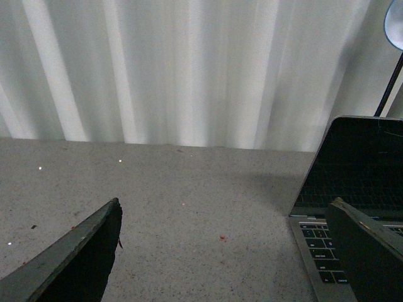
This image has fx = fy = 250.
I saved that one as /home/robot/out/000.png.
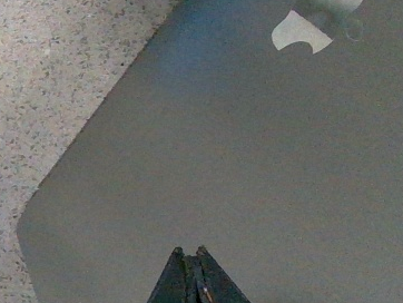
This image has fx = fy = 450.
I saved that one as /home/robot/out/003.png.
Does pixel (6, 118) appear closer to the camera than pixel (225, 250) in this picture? No
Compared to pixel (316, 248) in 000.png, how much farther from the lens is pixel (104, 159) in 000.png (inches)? Measured from the camera, pixel (104, 159) in 000.png sits behind pixel (316, 248) in 000.png by 7.5 inches.
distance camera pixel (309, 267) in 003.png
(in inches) Pixel (309, 267) in 003.png lies at roughly 7.6 inches from the camera.
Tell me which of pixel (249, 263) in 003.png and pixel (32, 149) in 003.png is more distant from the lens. Out of pixel (249, 263) in 003.png and pixel (32, 149) in 003.png, the one further from the camera is pixel (32, 149) in 003.png.
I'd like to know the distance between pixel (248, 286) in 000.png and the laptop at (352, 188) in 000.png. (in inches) The actual distance between pixel (248, 286) in 000.png and the laptop at (352, 188) in 000.png is close to 8.8 inches.
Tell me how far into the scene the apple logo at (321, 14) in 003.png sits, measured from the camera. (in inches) From where the picture was taken, the apple logo at (321, 14) in 003.png is about 8.9 inches away.
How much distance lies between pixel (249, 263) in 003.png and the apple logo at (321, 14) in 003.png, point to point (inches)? The distance of pixel (249, 263) in 003.png from the apple logo at (321, 14) in 003.png is about 4.9 inches.
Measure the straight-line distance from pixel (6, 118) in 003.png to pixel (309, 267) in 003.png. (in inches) The actual distance between pixel (6, 118) in 003.png and pixel (309, 267) in 003.png is close to 7.3 inches.
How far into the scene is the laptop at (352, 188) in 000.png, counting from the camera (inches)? Along the camera's viewing axis, the laptop at (352, 188) in 000.png is 15.5 inches out.
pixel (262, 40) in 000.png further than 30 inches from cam No
